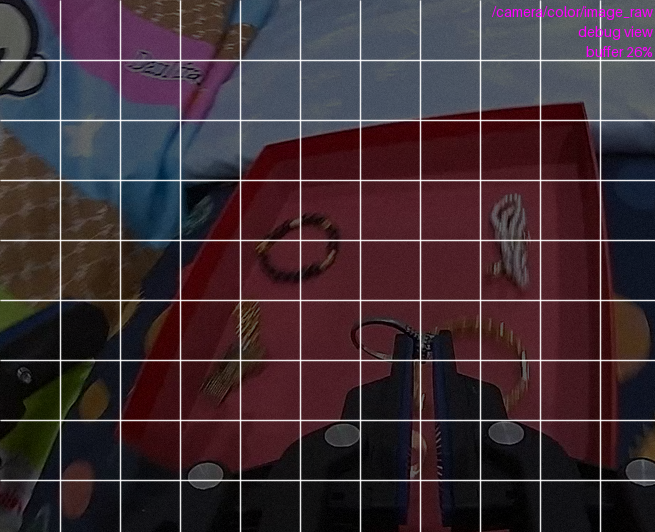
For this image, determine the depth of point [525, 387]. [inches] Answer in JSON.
{"answer_in": 7.2}
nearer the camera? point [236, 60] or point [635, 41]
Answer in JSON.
{"answer": "point [635, 41]"}
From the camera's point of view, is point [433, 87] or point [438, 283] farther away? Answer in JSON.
{"answer": "point [433, 87]"}
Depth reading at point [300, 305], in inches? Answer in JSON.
{"answer_in": 11.2}
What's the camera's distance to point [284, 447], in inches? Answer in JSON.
{"answer_in": 8.9}
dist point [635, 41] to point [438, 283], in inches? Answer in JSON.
{"answer_in": 10.4}
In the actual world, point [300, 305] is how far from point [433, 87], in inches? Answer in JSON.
{"answer_in": 7.8}
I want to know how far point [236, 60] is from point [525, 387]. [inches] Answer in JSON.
{"answer_in": 20.7}
